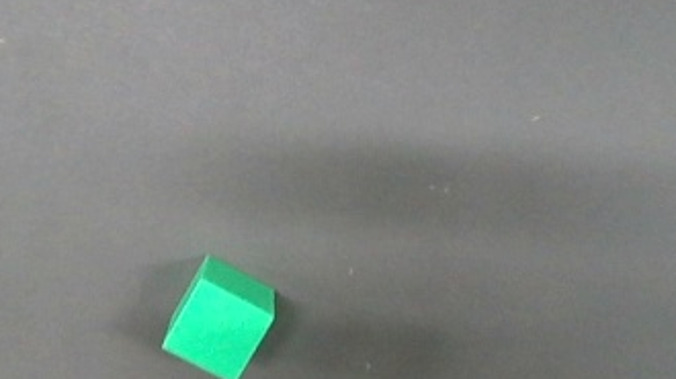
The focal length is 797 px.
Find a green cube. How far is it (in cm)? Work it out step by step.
Pixel: (218, 322)
Edge pixels: (196, 368), (246, 274)
Apparent size = √((246 − 196)² + (368 − 274)²) = 106 px
Real size ≈ 4.6 cm
Distance from the camera = focal length × real size ÷ apparent size = 797 × 4.6 ÷ 106 = 34.6 cm
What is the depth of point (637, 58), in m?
0.338
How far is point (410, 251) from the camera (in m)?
0.356
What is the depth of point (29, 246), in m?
0.352
